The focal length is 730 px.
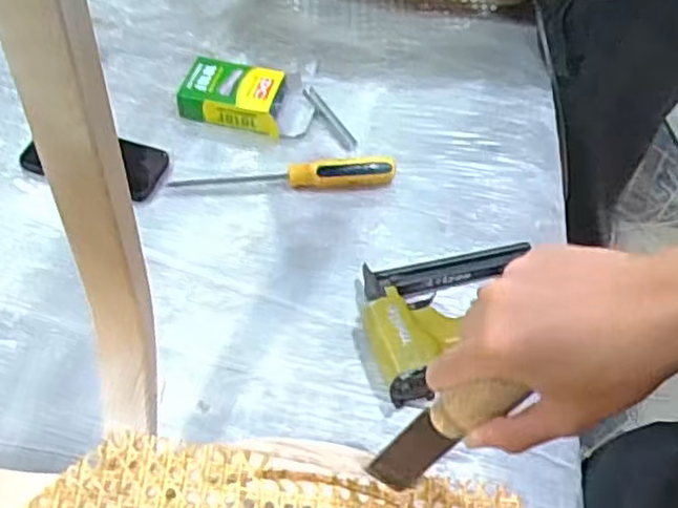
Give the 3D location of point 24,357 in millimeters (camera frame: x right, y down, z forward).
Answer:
(-276, 91, 638)

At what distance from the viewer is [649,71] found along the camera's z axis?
92.0 centimetres

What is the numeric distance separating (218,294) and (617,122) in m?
0.603

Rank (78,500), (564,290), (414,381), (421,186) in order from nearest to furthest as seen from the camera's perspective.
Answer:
(564,290), (78,500), (414,381), (421,186)

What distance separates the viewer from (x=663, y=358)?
0.339 metres

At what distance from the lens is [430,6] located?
39.33 inches

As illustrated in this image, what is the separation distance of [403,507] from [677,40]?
2.279ft

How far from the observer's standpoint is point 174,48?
2.894 feet

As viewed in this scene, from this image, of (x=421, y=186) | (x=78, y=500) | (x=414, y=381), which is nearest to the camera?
(x=78, y=500)

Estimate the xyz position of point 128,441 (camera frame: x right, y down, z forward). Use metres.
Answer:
(-0.139, 0.124, 0.479)

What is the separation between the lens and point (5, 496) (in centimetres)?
46.3

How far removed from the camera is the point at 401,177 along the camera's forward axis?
79.5cm

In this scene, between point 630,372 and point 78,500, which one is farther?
point 78,500

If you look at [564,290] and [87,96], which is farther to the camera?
[564,290]

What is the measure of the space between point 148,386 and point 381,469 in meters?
0.161

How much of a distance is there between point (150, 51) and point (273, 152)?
0.713 ft

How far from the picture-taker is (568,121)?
0.963m

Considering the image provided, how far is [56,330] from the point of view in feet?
2.151

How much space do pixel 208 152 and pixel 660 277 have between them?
1.822 feet

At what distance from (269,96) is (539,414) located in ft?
1.797

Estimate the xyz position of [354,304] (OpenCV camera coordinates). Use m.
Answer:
(0.015, 0.049, 0.703)

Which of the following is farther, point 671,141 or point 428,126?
point 671,141

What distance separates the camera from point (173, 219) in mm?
738
